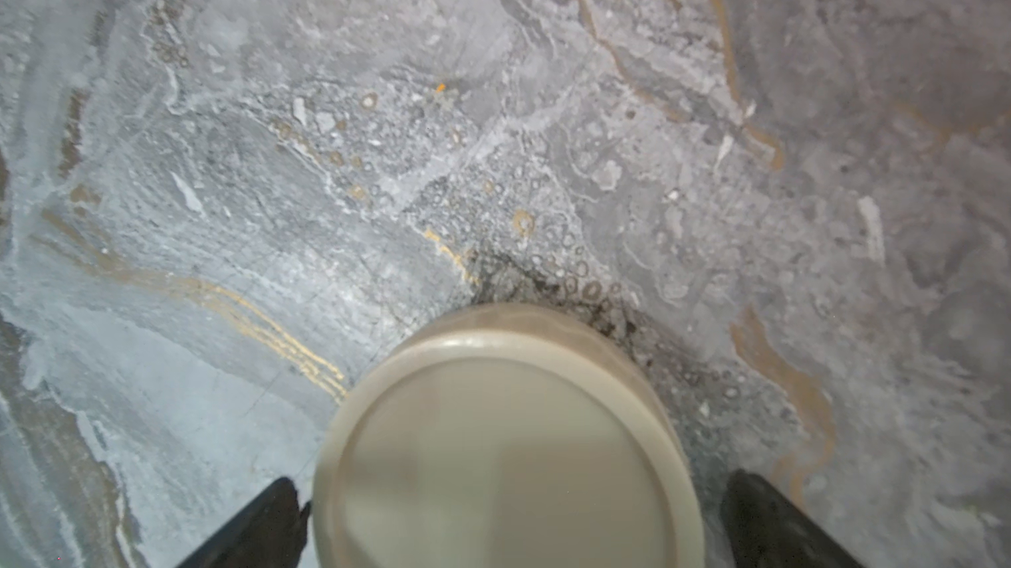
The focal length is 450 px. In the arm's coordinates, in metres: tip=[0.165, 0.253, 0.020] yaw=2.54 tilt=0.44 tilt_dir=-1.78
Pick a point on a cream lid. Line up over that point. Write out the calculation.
Cream lid: pixel (508, 490)
Spot straight below the gripper: (524, 503)
Gap right in the picture ≈ -0.001 m
Gap up in the picture ≈ 0.010 m
Picture right, in the arm's axes = (cos(yaw), sin(yaw)) = (cos(2.54), sin(2.54)) = (-0.824, 0.566)
Picture up, in the arm's axes = (-sin(yaw), cos(yaw)) = (-0.566, -0.824)
Move = gap right × picture right + gap up × picture up = -0.001 × (-0.824, 0.566) + 0.010 × (-0.566, -0.824) = (-0.005, -0.009) m
Goal = tip + move = (0.165, 0.253) + (-0.005, -0.009) = (0.160, 0.244) m
Distance to move = √((-0.005)² + (-0.009)²) = 0.010 m
Lined up already (within 0.02 m)? 0.010 < 0.02, so yes
